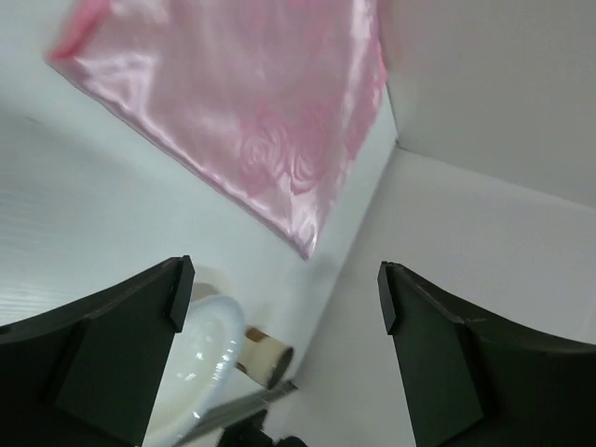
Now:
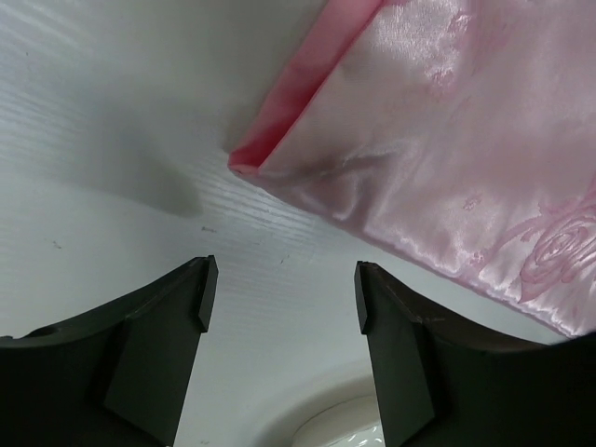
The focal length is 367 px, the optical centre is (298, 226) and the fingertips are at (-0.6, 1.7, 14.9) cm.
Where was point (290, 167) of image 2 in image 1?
[91, 65]
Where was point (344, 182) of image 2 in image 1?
[123, 82]
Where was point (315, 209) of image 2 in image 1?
[109, 100]
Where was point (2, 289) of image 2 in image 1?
out of view
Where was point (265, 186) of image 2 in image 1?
[76, 78]
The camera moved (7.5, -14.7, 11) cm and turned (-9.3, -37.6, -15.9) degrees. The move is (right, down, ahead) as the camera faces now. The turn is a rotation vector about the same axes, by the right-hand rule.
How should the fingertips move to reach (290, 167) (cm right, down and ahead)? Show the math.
In image 1: (91, 65)
Lens distortion: small
Without the rotation = (91, 65) rotated by (9.3, 37.6, 15.9) degrees = (401, -12)
Shift in y = -12 - 167 = -179 px
Pixels from centre = -12 - 226 = -238 px
Depth = (focal length * move down - pixels from centre * move ahead) / shift = (367 * (-14.7) - (-238) * 11) / (-179) = (-5394.9 - (-2618)) / (-179) = -2776.9 / (-179) = 15.5 cm
Right of the camera = (x - centre x) * depth / focal length = (290 - 298) * 15.5 / 367 = -0.3 cm
Down from the camera = (y - centre y) * depth / focal length = (167 - 226) * 15.5 / 367 = -2.5 cm
Offset = (right, down, depth) - fingertips = (-0.3, -2.5, 15.5) - (-0.6, 1.7, 14.9) = (0.3, -4.2, 0.6) cm
Between the fingers? no
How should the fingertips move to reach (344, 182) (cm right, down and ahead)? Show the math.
In image 1: (123, 82)
Lens distortion: small
Without the rotation = (123, 82) rotated by (9.3, 37.6, 15.9) degrees = (427, 6)
Shift in y = 6 - 182 = -176 px
Pixels from centre = 6 - 226 = -220 px
Depth = (focal length * move down - pixels from centre * move ahead) / shift = (367 * (-14.7) - (-220) * 11) / (-176) = (-5394.9 - (-2420)) / (-176) = -2974.9 / (-176) = 16.9 cm
Right of the camera = (x - centre x) * depth / focal length = (344 - 298) * 16.9 / 367 = 2.1 cm
Down from the camera = (y - centre y) * depth / focal length = (182 - 226) * 16.9 / 367 = -2.0 cm
Offset = (right, down, depth) - fingertips = (2.1, -2.0, 16.9) - (-0.6, 1.7, 14.9) = (2.7, -3.7, 2.0) cm
Between the fingers? no
